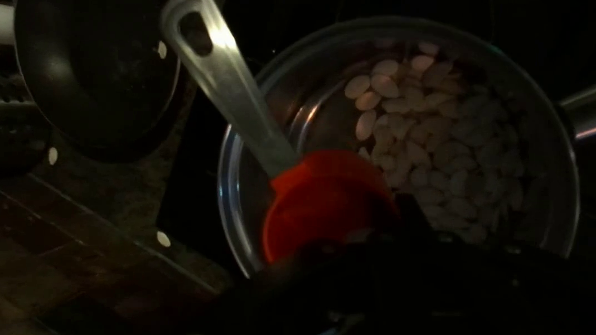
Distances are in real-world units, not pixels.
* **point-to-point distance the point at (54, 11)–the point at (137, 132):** 17.0 centimeters
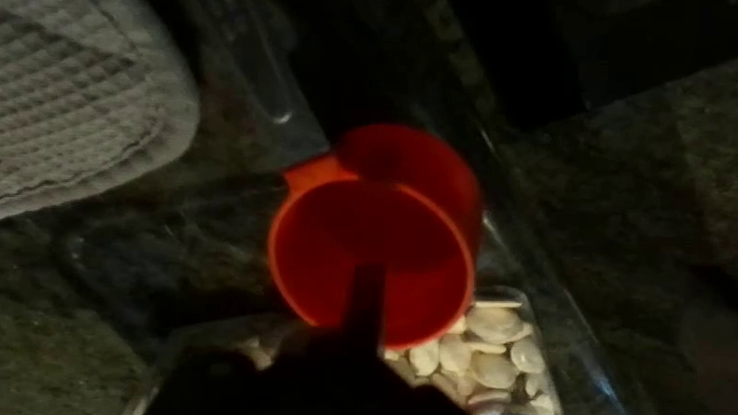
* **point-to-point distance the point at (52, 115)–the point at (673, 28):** 27.4 centimeters
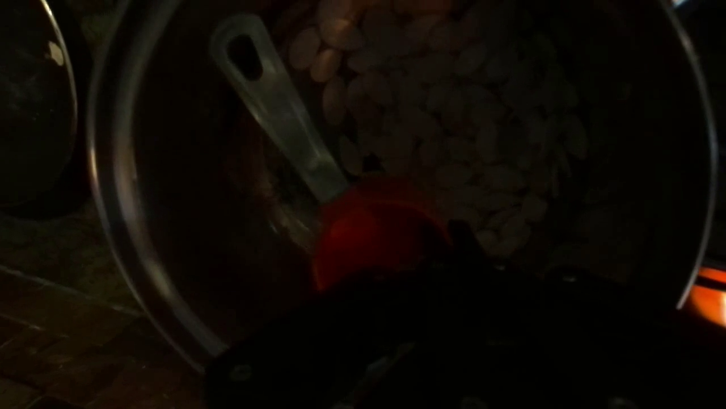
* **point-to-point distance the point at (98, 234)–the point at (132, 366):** 11.6 centimeters
